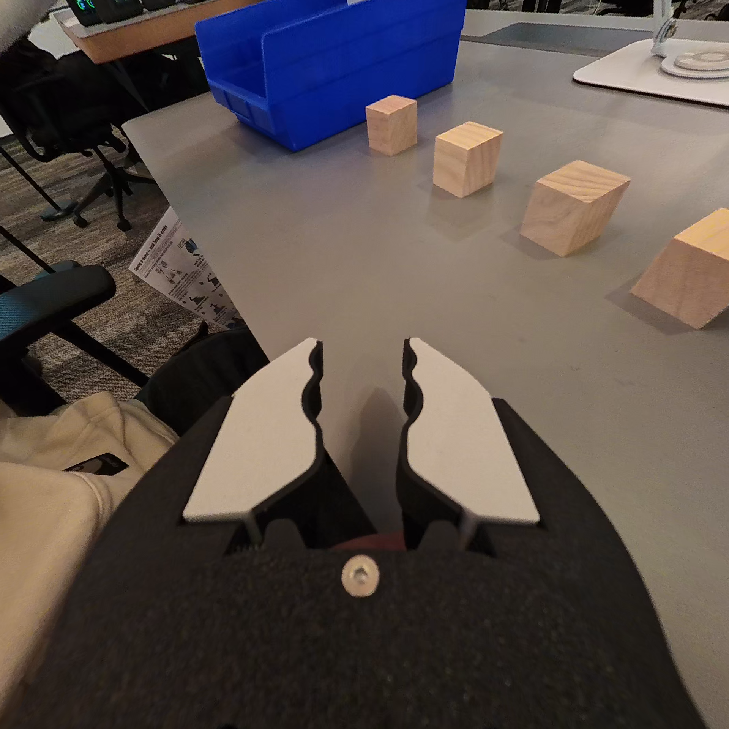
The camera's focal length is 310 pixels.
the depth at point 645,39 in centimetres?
About 42.4 centimetres from the camera.
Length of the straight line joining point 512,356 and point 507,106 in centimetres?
Somewhere around 37.0 centimetres.
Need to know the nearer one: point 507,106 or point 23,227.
Point 507,106 sits closer.
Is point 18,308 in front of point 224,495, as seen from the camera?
nope
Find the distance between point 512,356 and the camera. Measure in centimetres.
It's 17.6 centimetres away.
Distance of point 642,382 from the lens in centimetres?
It's 15.7 centimetres away.
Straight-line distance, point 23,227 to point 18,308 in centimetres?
They're about 278.9 centimetres apart.
